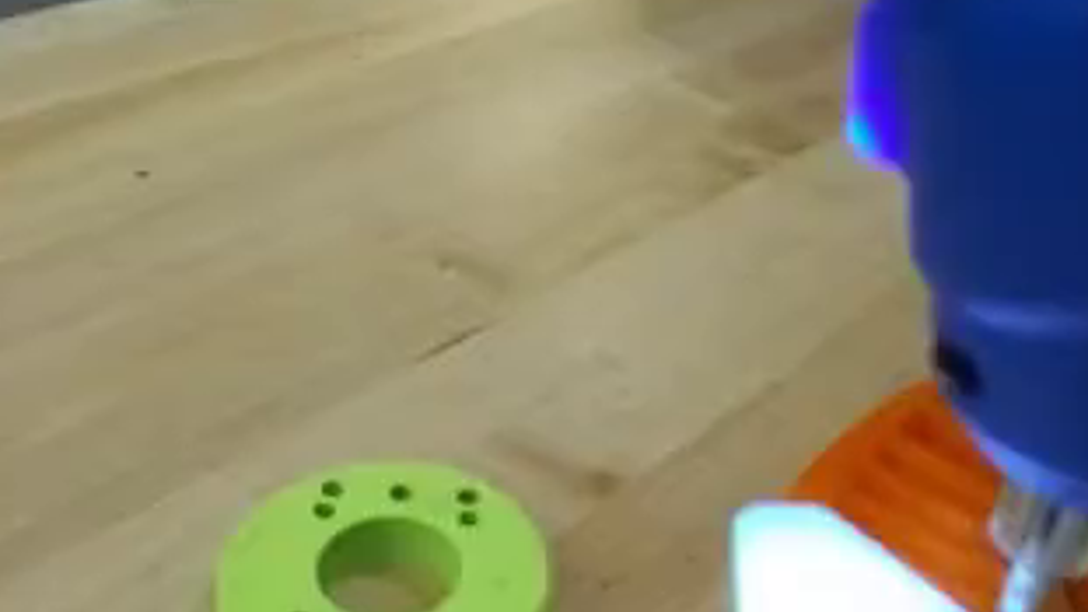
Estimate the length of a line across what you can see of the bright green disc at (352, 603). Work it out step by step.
Actual size ≈ 8.6 cm
Edge pixels: (215, 603), (550, 603)
Size in the image = 550 - 215 = 335 px
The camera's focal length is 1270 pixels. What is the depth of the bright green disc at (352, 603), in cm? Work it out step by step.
Distance = focal length × actual size / size in the image = 1270 × 8.6 / 335 = 32.6 cm
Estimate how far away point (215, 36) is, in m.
0.618
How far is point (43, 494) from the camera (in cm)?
37.2
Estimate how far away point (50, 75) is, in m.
0.568
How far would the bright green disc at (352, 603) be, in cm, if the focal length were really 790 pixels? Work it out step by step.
Distance = focal length × actual size / size in the image = 790 × 8.6 / 335 = 20.3 cm
